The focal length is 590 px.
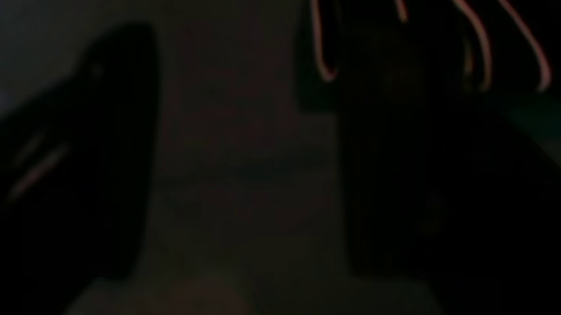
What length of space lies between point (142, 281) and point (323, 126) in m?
0.081

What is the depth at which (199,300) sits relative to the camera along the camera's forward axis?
193 mm

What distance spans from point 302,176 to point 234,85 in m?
0.040

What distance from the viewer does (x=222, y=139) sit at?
0.653 feet

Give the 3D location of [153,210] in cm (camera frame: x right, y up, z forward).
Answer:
(-4.1, -1.7, 18.9)

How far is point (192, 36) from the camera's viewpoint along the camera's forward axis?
19.7 centimetres

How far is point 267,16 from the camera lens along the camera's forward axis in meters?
0.207

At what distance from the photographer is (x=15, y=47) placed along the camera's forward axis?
0.576ft

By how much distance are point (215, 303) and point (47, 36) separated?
0.100 meters

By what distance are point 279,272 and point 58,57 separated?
101 millimetres

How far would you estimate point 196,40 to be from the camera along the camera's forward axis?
19.7cm

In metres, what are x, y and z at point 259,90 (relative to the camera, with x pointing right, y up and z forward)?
(-0.008, 0.024, 0.204)

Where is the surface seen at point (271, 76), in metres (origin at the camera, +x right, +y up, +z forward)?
(-0.004, 0.029, 0.206)

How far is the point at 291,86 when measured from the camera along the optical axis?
209 millimetres

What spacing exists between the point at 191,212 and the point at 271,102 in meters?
0.047

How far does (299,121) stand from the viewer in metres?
0.210

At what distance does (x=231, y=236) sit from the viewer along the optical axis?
198 millimetres
